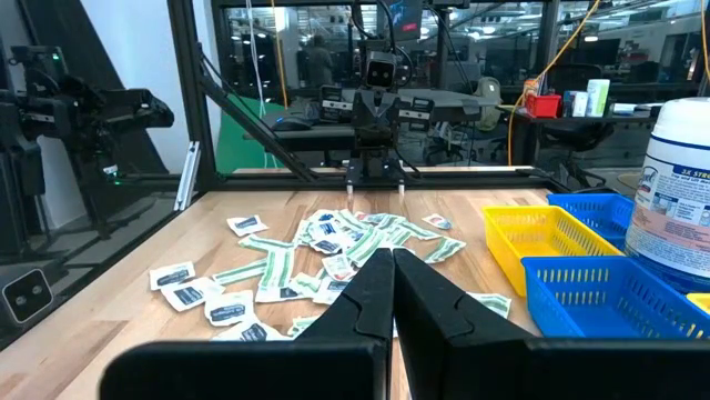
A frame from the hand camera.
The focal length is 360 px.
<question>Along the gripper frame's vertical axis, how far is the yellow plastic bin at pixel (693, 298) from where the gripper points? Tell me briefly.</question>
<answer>Offset is 130 mm down.</answer>
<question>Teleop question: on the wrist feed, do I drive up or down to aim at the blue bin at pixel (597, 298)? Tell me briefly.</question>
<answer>I'd say down.</answer>
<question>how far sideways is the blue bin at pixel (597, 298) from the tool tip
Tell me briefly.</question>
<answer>That's 236 mm right.</answer>
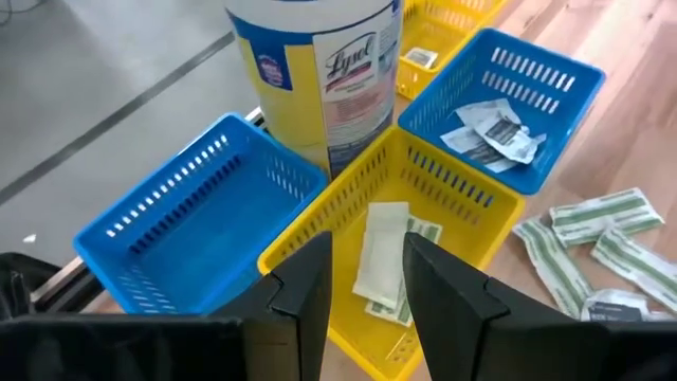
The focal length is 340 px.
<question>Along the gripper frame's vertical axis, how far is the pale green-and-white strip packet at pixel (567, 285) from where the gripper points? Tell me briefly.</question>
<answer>Offset is 95 mm down.</answer>
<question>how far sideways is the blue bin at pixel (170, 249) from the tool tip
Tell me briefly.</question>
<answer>That's 154 mm left.</answer>
